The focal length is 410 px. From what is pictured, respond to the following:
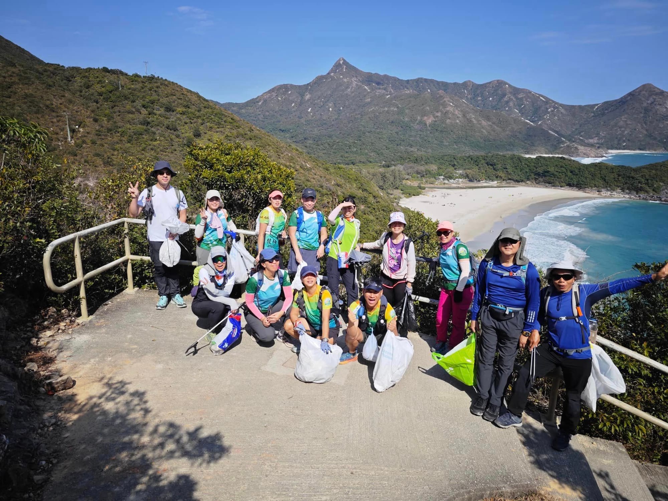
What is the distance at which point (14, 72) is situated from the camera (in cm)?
4191

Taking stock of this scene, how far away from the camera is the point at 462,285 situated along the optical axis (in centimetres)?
402

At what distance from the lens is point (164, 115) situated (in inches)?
1820

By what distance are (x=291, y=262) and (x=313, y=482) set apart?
2.56 m

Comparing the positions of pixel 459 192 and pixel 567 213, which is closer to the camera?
pixel 567 213

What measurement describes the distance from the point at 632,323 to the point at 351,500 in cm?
306

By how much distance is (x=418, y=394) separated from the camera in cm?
371

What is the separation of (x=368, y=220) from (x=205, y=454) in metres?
37.5

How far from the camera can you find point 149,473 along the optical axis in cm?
266

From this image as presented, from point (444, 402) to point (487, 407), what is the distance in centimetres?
36

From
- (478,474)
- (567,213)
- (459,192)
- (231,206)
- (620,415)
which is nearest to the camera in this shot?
(478,474)

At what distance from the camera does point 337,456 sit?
2943mm

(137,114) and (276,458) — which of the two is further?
(137,114)

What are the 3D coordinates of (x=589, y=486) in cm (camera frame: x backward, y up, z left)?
(-290, -168, -182)

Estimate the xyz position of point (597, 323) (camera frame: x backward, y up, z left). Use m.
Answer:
(-3.37, -0.61, -2.18)

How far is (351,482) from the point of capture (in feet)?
8.95

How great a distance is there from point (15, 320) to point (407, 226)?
731 cm

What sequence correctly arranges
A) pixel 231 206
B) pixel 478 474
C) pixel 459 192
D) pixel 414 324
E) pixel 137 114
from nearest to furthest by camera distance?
pixel 478 474 < pixel 414 324 < pixel 231 206 < pixel 137 114 < pixel 459 192

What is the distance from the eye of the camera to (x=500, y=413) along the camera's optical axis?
11.4 ft

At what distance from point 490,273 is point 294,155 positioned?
160 ft

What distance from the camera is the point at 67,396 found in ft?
10.9

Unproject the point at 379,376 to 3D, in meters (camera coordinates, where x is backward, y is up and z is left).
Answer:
(-3.66, -1.13, -0.41)

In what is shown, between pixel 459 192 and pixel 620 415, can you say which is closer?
pixel 620 415
